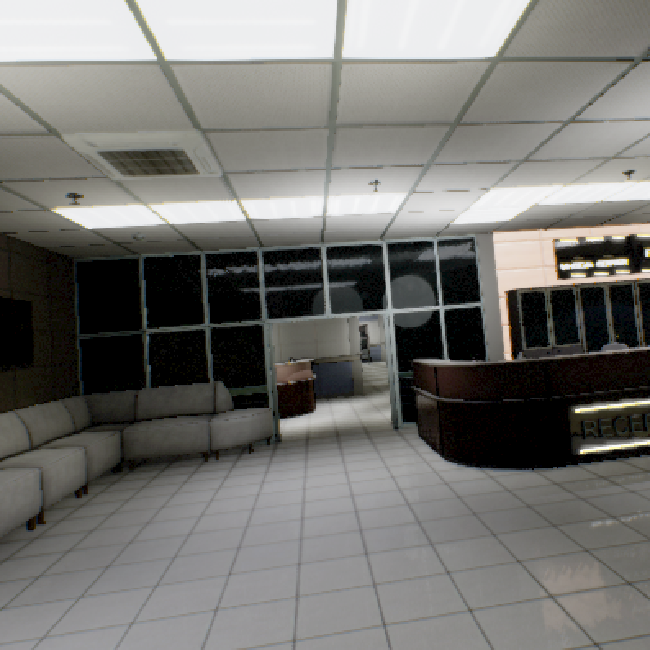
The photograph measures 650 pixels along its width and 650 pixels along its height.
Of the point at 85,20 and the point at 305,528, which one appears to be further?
the point at 305,528

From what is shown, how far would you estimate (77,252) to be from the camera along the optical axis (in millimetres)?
8573

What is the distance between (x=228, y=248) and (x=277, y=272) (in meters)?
0.89

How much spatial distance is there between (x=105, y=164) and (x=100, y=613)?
3.33 meters

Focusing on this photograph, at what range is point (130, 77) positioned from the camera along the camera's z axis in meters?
3.25

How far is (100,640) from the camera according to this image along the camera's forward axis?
3332 millimetres

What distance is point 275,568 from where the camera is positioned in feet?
13.1

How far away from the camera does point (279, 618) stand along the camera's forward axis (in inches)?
129

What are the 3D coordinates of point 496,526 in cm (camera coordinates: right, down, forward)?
(141, 163, 419)

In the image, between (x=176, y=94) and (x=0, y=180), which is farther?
(x=0, y=180)

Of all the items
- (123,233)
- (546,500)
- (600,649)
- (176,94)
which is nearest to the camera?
(600,649)

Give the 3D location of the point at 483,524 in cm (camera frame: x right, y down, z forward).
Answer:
(133, 164, 426)

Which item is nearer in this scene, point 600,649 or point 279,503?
point 600,649

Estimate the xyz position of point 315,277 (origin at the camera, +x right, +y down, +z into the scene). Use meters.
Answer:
(-0.12, -0.84, 9.10)

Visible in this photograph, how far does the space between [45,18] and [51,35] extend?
14 cm

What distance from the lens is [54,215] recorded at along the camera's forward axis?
6.30 m

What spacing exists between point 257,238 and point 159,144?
4.17 meters

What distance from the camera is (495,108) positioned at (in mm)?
3839

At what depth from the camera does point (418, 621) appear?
3.00m

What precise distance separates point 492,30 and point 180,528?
4.84m

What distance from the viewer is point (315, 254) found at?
29.9ft

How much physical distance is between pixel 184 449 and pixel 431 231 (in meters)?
5.13

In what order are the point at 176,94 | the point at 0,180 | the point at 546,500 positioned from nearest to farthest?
the point at 176,94 < the point at 546,500 < the point at 0,180
